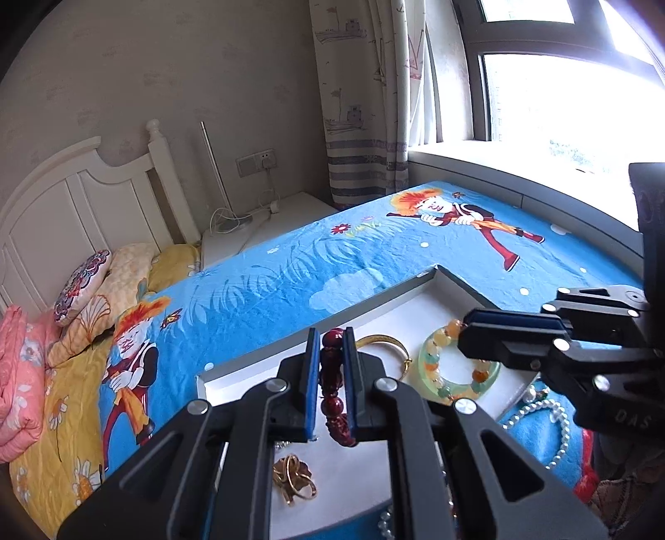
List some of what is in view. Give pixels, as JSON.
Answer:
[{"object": "dark red bead bracelet", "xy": [333, 384]}]

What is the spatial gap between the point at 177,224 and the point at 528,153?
1397mm

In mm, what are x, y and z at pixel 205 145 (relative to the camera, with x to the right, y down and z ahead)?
(-530, -536, 884)

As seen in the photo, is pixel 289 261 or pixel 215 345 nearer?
pixel 215 345

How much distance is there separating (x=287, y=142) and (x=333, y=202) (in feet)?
1.223

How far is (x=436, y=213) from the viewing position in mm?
460

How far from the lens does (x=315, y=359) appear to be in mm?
99

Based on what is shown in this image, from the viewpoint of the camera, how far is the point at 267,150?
1020 mm

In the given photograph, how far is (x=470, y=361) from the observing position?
0.209m

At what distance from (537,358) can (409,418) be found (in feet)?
0.212

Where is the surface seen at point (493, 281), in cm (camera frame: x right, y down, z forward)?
(21.1, 1.0, 28.9)

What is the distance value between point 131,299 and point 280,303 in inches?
25.87

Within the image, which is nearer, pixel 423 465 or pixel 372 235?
pixel 423 465

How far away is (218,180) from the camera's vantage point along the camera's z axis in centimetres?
92.3

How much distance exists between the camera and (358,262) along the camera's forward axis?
37.4 centimetres

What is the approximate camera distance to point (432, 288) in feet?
0.950

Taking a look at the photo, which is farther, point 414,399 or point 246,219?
point 246,219

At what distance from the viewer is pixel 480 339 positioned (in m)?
0.100
